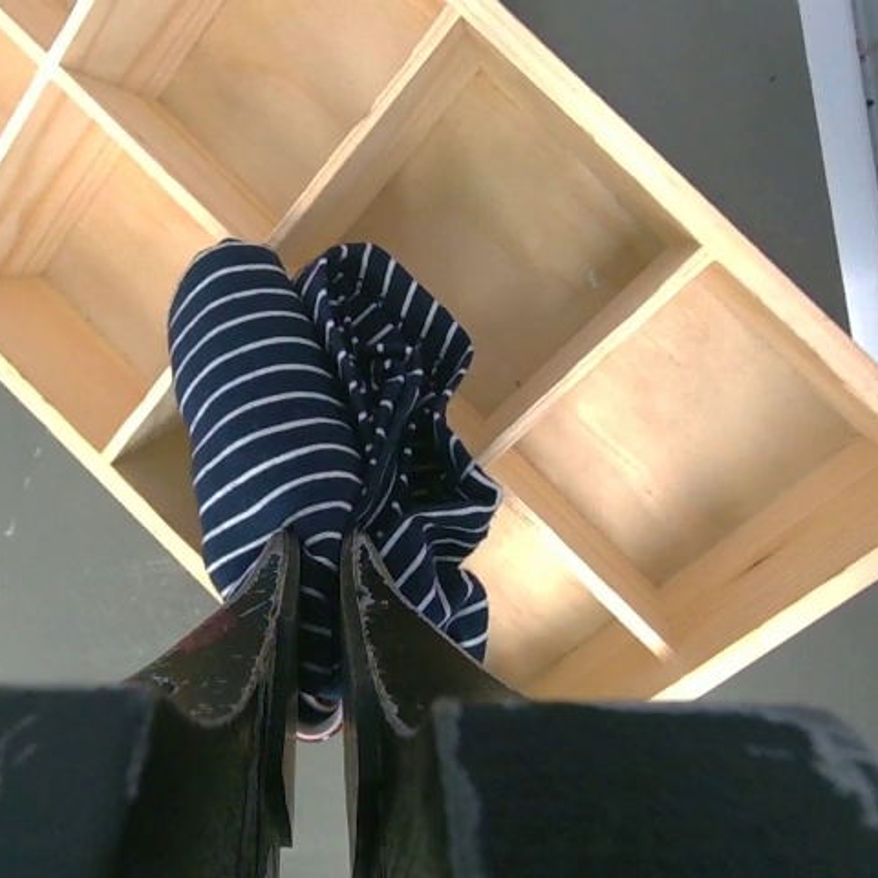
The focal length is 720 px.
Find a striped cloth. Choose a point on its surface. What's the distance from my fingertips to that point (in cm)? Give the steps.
Where the fingertips would meet: at (325, 542), depth ≈ 14.9 cm
Striped cloth: at (317, 383), depth ≈ 14.1 cm
Ahead = object depth − fingertip depth = 14.1 − 14.9 = -0.8 cm
Right of the fingertips ≈ -0.1 cm
Down from the fingertips ≈ -3.2 cm
Straight-line distance = √(ahead² + right² + down²) = √((-0.8)² + (-0.1)² + (-3.2)²) = 3.3 cm
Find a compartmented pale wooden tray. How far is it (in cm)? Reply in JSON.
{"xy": [712, 467], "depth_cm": 20.7}
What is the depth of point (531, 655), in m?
0.237
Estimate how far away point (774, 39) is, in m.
0.180
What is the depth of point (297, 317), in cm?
14.7
